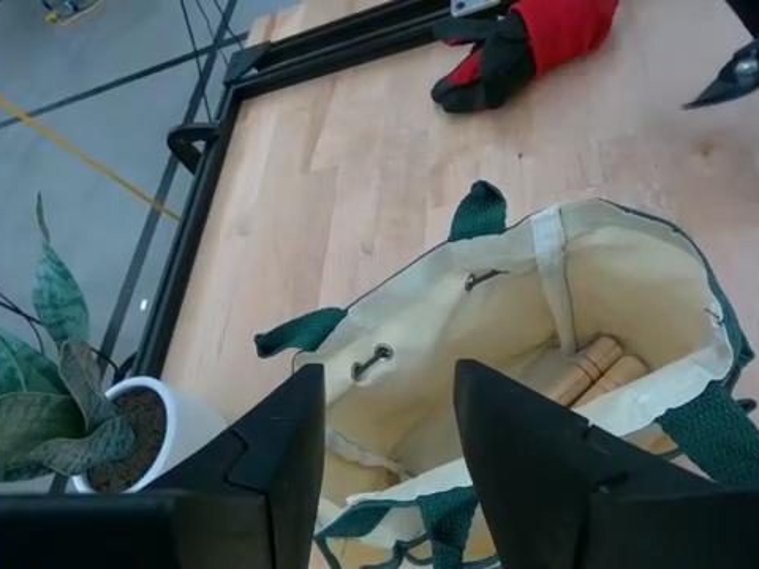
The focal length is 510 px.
After a 10 inches push forward along its pointing axis, is the end effector still shy of the gardening bag at (571, 277)?
Answer:
No
how far do the fingers have to go forward to get to the green strap at (479, 218)
Use a full sentence.
Answer:
The gripper's remaining advance to be level with the green strap at (479, 218) is 5.5 inches.
Gripper needs to face the green strap at (479, 218). What's the shift across and up/down? Use a full sentence.
Answer:
The horizontal and vertical correction to target the green strap at (479, 218) is 2.2 inches right and 0.2 inches up.
Would you need to slide right to line up with the gardening bag at (571, 277)?
Answer:
Yes
